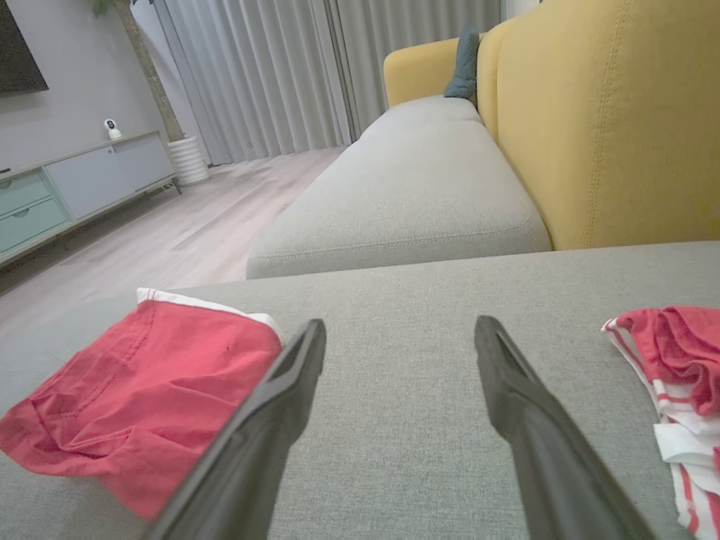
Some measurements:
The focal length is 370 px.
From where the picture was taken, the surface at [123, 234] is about 2.413 m away.
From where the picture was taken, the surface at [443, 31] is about 3.241 m away.
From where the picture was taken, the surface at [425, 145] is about 1.108 m away.
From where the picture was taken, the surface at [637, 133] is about 0.427 m away.
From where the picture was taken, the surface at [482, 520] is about 0.173 m away.
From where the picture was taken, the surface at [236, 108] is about 3.872 m away.
